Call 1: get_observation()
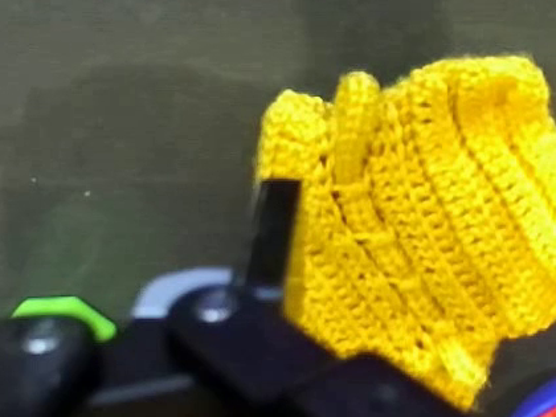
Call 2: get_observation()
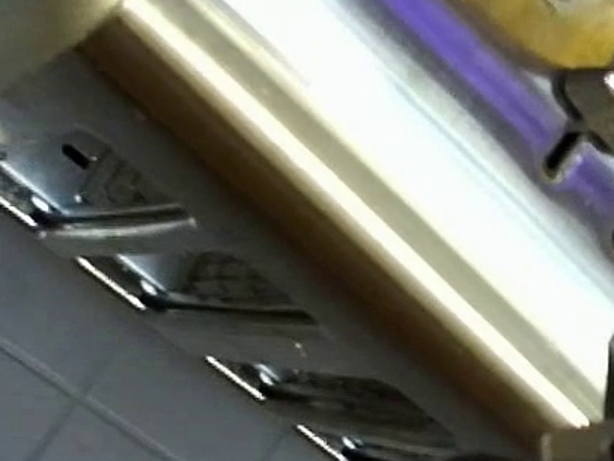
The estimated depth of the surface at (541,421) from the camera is 33.4 centimetres.
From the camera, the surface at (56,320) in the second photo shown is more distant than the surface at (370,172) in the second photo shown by 24.1 centimetres.
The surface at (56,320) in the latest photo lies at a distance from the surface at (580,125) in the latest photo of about 30.5 centimetres.
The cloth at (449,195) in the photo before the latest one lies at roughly 43.1 centimetres from the camera.
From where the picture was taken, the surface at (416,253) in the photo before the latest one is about 44.5 centimetres away.
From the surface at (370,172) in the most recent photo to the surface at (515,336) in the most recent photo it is 7.1 centimetres.
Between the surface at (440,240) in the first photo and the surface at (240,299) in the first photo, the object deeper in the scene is the surface at (440,240) in the first photo.
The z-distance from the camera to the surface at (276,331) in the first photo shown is 11.5 centimetres.
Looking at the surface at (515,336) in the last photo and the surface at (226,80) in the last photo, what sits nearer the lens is the surface at (226,80) in the last photo.
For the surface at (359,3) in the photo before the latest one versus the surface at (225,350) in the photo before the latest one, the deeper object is the surface at (359,3) in the photo before the latest one.
